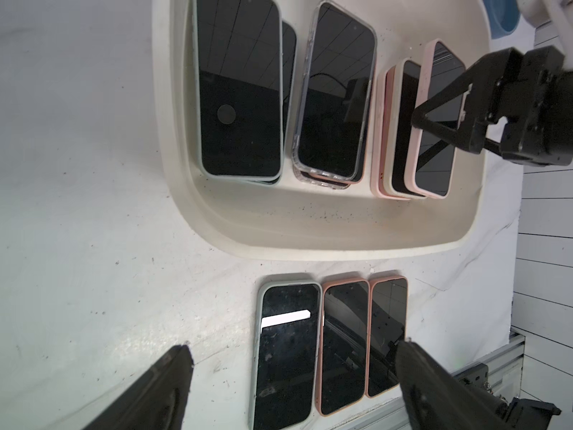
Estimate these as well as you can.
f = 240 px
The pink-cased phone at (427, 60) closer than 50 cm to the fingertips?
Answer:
Yes
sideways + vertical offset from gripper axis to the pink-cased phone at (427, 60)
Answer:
Right by 16.3 cm, up by 11.1 cm
